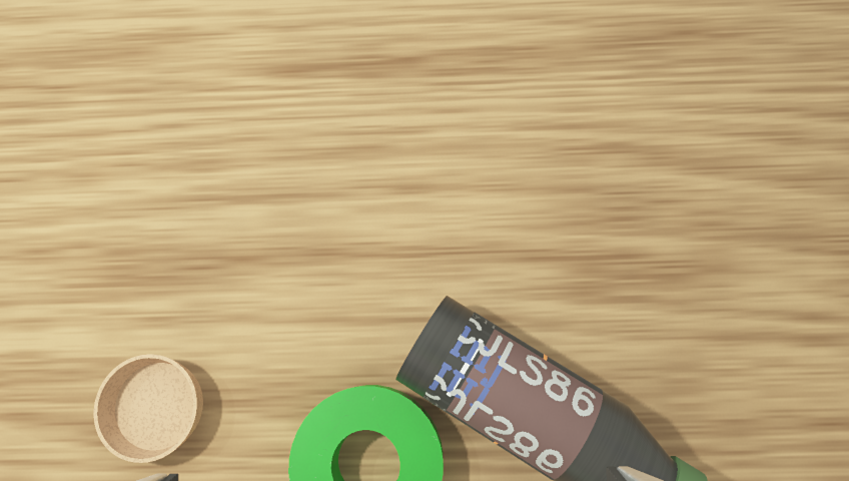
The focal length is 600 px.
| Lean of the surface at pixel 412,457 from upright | 90 degrees |
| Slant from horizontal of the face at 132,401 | 0 degrees |
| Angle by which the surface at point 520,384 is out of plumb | 78 degrees |
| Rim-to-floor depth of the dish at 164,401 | 0.012 m |
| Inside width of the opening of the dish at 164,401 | 0.047 m |
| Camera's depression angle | 78 degrees |
